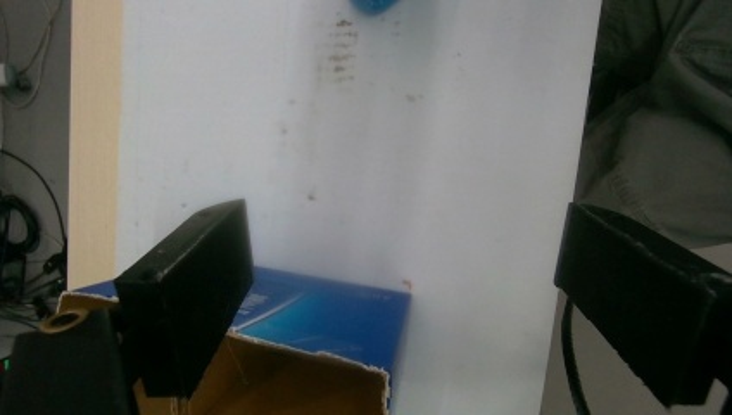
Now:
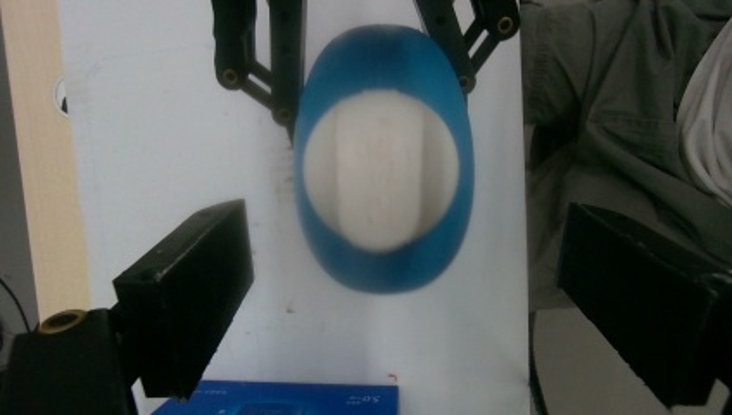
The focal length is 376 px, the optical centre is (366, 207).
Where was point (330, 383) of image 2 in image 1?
[340, 280]
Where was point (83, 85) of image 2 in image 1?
out of view
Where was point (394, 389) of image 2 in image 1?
[407, 297]
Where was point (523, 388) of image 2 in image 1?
[547, 318]
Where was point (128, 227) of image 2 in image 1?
[164, 90]
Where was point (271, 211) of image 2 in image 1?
[309, 90]
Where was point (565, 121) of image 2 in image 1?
[640, 60]
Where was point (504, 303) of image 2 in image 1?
[542, 221]
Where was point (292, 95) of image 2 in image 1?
moved
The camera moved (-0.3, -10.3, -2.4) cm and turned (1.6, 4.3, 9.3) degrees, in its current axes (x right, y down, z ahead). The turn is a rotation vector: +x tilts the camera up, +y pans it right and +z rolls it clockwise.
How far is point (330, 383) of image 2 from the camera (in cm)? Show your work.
In image 1: (340, 280)
Lens distortion: small
With the camera's turn undone = (340, 280) rotated by (-1.6, -4.3, -9.3) degrees = (325, 297)
Shift in y = 297 − 383 = -86 px
Pixels from centre = 297 − 207 = 90 px
Depth = (focal length × move down − pixels from centre × move ahead) / shift = (376 × (-10.3) − 90 × (-2.4)) / (-86) = (-3872.8 − (-216)) / (-86) = -3656.8 / (-86) = 42.5 cm
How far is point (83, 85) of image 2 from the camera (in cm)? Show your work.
In image 1: out of view, so can't triangulate
Depth by eye ≈ 42.3 cm
